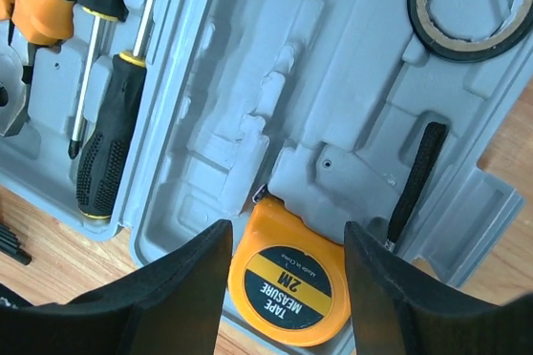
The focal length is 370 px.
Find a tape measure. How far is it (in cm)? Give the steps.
Location: (287, 277)
Opposite edges: (240, 244), (345, 322)
Size in the image = √((345 - 240)² + (322 - 244)²) = 131 px
Physical size ≈ 5.7 cm
Depth = focal length · physical size / size in the image = 370 · 5.7 / 131 = 16.1 cm
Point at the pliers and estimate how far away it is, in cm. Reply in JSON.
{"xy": [17, 52], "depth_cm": 17.8}
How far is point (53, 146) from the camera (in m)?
0.20
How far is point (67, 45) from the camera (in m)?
0.17
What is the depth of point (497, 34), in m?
0.13
